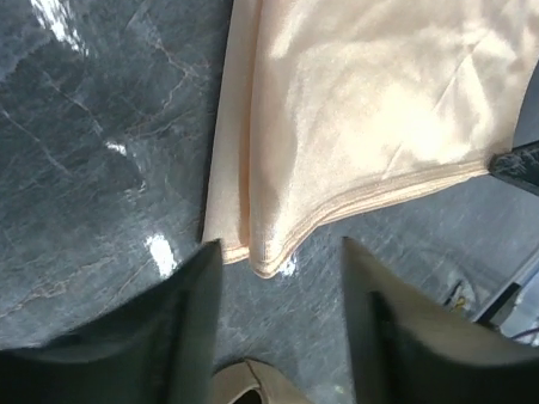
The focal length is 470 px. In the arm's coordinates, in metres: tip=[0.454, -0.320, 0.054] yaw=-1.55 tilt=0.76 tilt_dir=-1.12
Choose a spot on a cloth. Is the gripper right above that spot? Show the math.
Cloth: pixel (392, 20)
Spot straight below the gripper: (208, 192)
Gap right in the image: about 0.094 m
Gap up in the image: about 0.048 m
Image right, in the arm's axes = (cos(yaw), sin(yaw)) = (cos(-1.55), sin(-1.55)) = (0.021, -1.000)
Image up, in the arm's axes = (-sin(yaw), cos(yaw)) = (1.000, 0.021)
Move = gap right * image right + gap up * image up = 0.094 * (0.021, -1.000) + 0.048 * (1.000, 0.021) = (0.050, -0.093) m
Goal = tip + move = (0.454, -0.320) + (0.050, -0.093) = (0.504, -0.413) m
Length of the move = sqrt(0.050^2 + (-0.093)^2) = 0.106 m
Lined up (within 0.02 m)? 0.106 >= 0.02, so no
